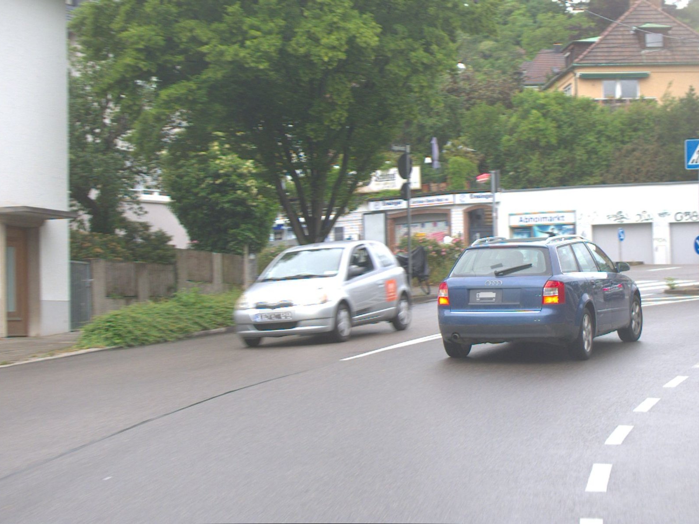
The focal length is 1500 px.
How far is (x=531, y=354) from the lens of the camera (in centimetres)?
1701

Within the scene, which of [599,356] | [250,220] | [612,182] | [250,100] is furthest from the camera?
[612,182]

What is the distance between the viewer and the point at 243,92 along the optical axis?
96.8ft

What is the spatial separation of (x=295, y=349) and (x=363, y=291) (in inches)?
71.3

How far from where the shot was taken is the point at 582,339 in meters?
16.9

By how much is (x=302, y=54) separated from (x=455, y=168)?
3314 cm

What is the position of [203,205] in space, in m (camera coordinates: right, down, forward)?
(-4.18, -1.59, 42.79)

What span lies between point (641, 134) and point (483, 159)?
7466 millimetres

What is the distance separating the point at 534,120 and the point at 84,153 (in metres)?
35.3

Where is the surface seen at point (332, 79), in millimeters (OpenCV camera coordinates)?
(-352, -3829, 31599)

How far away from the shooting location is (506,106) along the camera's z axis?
67431mm

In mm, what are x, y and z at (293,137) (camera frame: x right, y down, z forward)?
(-1187, -2642, 32004)

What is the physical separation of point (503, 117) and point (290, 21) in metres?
39.4

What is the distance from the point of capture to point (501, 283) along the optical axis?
16.8 meters

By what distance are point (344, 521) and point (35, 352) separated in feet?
54.4

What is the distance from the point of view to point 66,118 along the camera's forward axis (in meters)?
29.9

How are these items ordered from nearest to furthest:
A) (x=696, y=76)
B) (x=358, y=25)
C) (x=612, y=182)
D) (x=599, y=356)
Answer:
(x=599, y=356)
(x=358, y=25)
(x=612, y=182)
(x=696, y=76)

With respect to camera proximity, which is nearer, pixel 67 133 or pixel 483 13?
pixel 67 133

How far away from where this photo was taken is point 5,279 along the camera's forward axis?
2756cm

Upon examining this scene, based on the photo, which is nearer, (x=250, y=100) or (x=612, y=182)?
(x=250, y=100)

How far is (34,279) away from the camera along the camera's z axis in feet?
94.8

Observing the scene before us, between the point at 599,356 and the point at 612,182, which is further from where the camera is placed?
the point at 612,182

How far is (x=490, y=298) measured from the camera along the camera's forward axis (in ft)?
55.1
